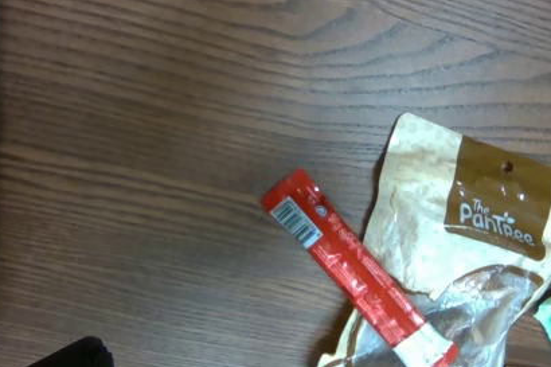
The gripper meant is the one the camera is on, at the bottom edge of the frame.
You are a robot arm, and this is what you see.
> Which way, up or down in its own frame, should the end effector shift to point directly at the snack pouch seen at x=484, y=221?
Down.
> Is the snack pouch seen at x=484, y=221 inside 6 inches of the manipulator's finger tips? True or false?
False.
